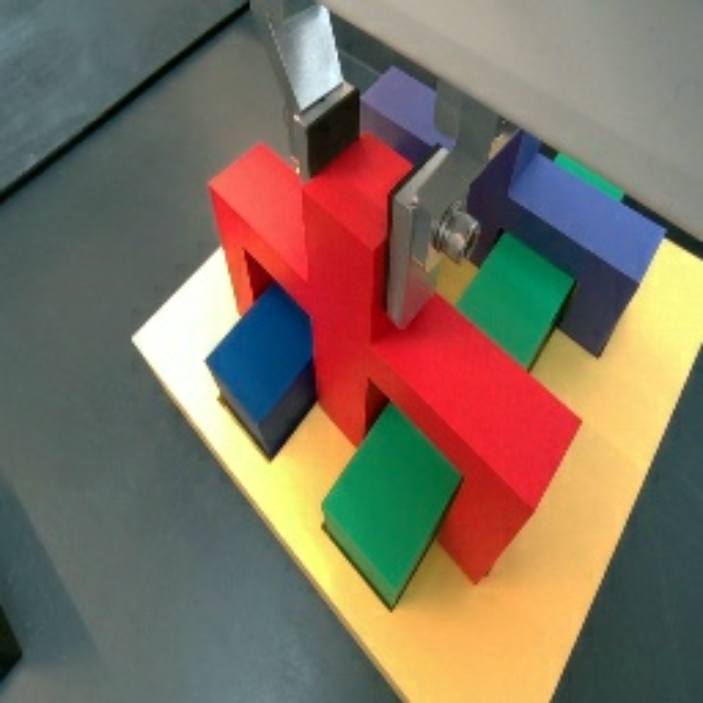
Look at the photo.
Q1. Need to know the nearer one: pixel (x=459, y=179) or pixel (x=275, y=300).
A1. pixel (x=459, y=179)

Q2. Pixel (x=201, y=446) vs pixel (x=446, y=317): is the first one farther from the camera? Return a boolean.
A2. true

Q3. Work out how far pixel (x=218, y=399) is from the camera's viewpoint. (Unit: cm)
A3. 21.5 centimeters

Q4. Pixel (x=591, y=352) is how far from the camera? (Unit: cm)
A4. 21.3 centimeters

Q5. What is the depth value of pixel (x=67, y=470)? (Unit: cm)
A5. 26.2 centimeters

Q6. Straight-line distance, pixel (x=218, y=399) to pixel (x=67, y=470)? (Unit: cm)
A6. 12.3 centimeters

